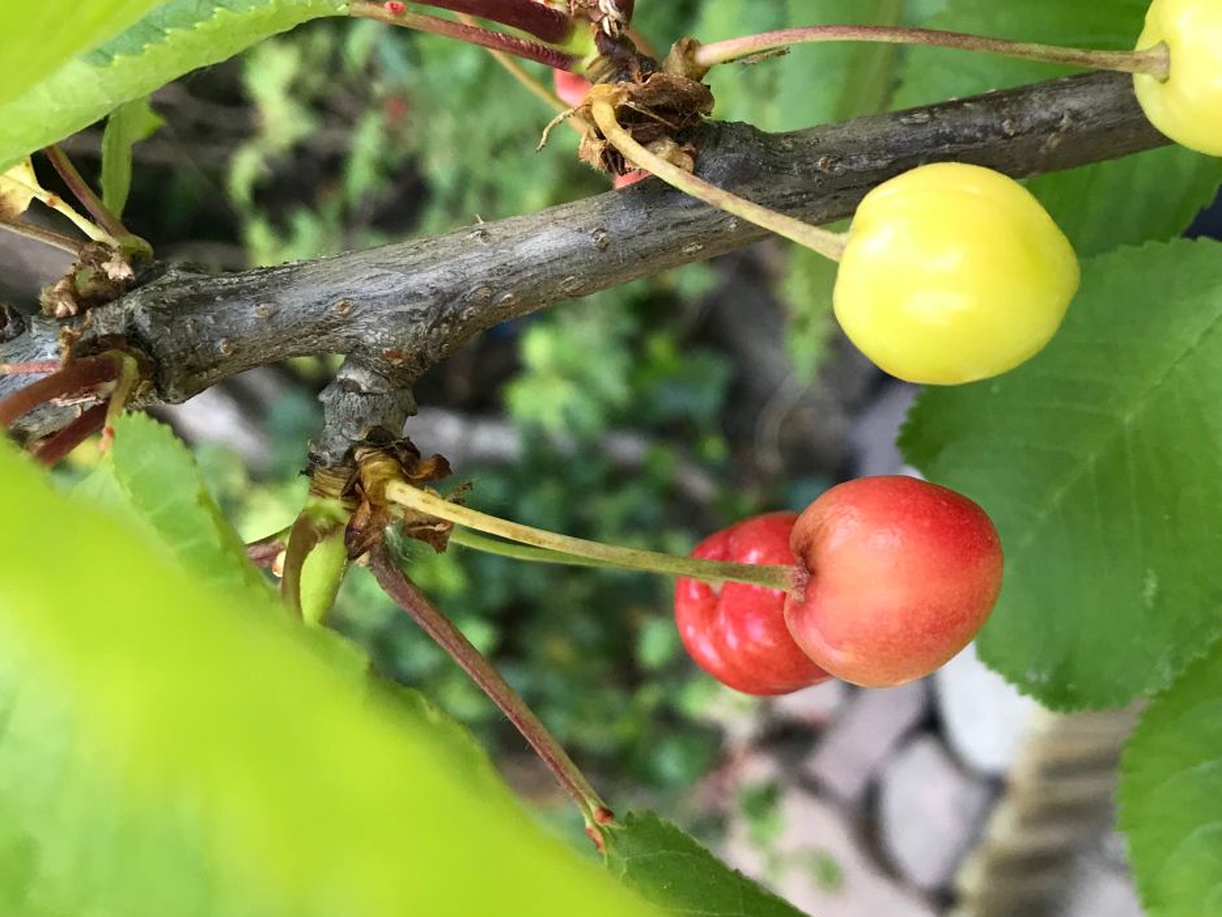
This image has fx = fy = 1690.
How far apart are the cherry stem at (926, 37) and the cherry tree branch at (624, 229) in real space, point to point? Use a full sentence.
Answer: Between the cherry stem at (926, 37) and the cherry tree branch at (624, 229), the distance is 3.1 centimeters.
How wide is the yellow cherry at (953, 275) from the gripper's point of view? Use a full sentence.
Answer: The breadth of the yellow cherry at (953, 275) is about 1.8 centimeters.
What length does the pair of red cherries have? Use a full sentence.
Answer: The object referred to as the pair of red cherries is roughly 2.9 centimeters long.
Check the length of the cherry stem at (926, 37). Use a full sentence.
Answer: At full length, the cherry stem at (926, 37) measures close to 3.9 centimeters.
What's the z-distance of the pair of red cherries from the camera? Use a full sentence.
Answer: The pair of red cherries sits 15.2 centimeters from the camera.
